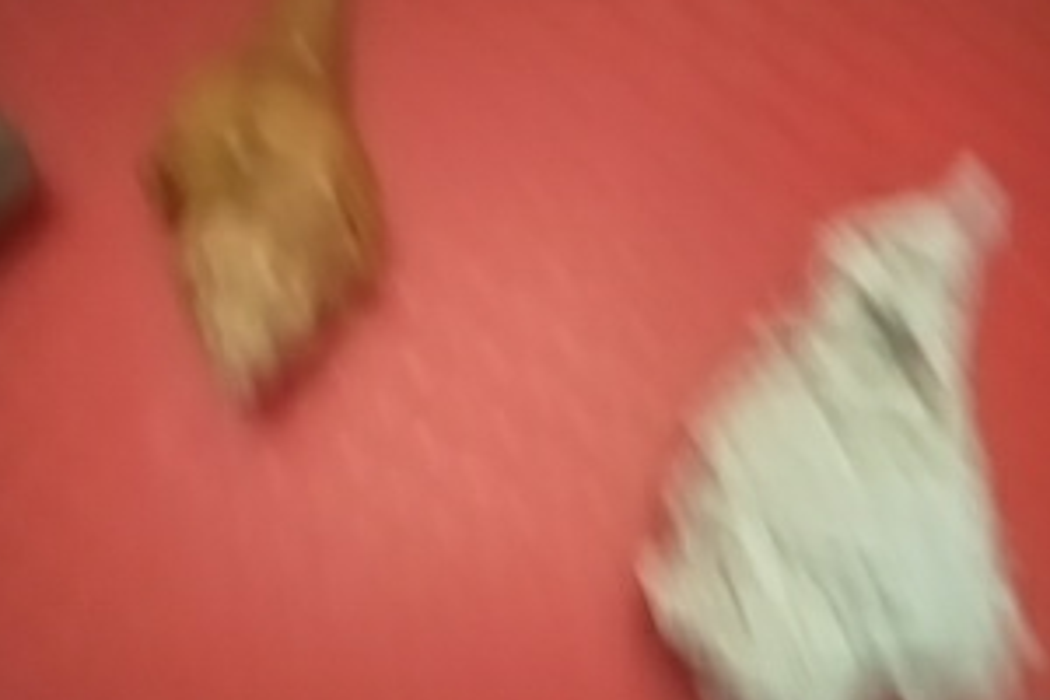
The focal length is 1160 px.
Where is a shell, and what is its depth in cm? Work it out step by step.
Location: (264, 190)
Opposite edges: (153, 163), (358, 136)
Span in the image = √((358 − 153)² + (163 − 136)²) = 207 px
Actual span ≈ 2.8 cm
Distance = focal length × actual span / span in the image = 1160 × 2.8 / 207 = 15.7 cm
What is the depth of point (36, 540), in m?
0.17
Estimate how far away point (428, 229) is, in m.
0.18
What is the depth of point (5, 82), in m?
0.17
